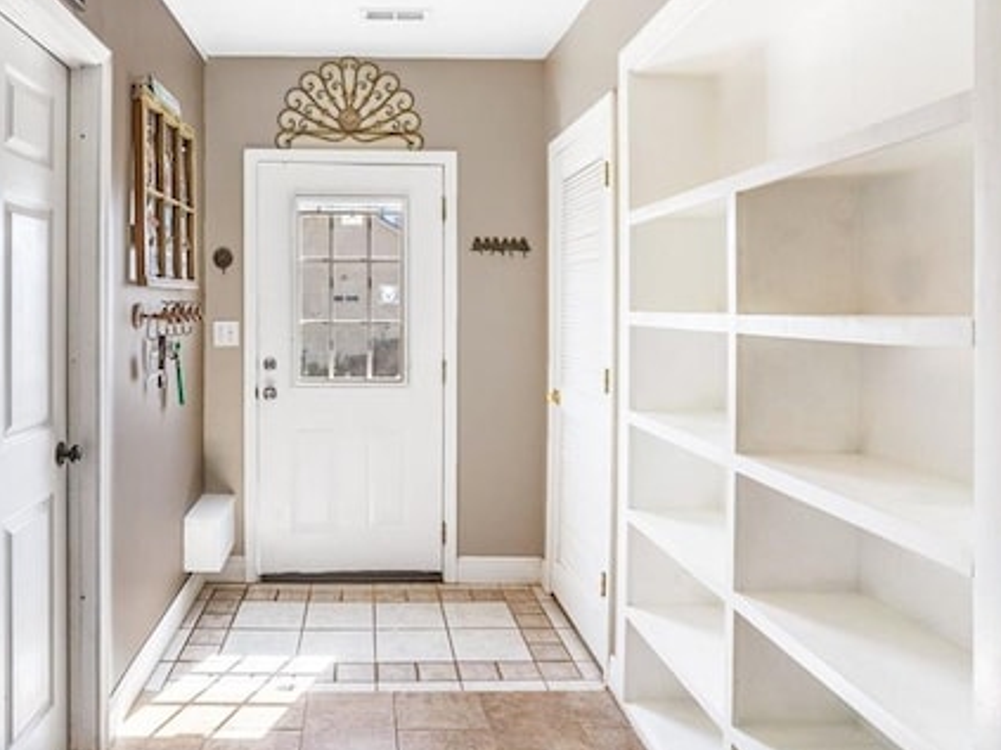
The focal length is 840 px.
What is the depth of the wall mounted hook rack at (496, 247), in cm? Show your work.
Opposite edges: (469, 246), (531, 247)
Physical span ~ 28.4 cm
Span in pixels = sqrt((531 - 469)**2 + (247 - 246)**2) = 62 px
Depth = focal length * physical span / span in pixels = 840 * 28.4 / 62 = 384.8 cm
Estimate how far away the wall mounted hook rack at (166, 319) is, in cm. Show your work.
Opposite edges: (130, 320), (203, 315)
Physical span ~ 26.6 cm
Span in pixels = sqrt((203 - 130)**2 + (320 - 315)**2) = 73 px
Depth = focal length * physical span / span in pixels = 840 * 26.6 / 73 = 306.1 cm
